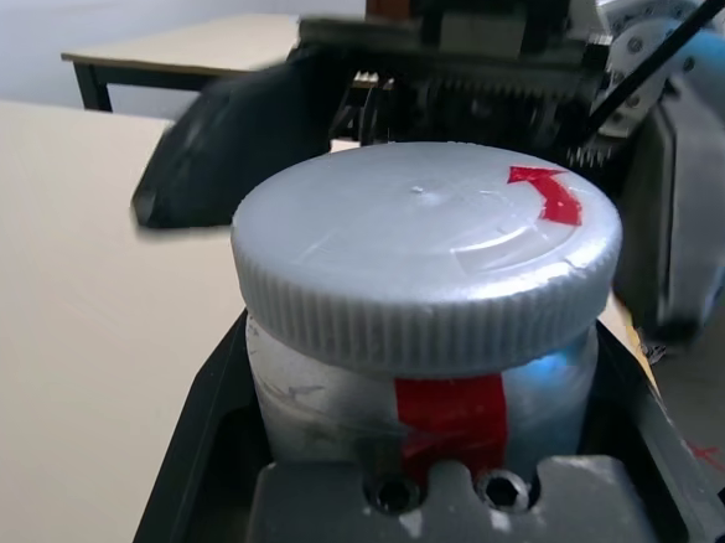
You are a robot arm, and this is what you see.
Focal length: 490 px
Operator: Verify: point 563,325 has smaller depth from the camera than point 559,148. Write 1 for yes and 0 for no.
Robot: 1
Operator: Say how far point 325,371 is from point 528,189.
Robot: 4.4 cm
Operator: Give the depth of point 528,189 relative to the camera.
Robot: 7.9 cm
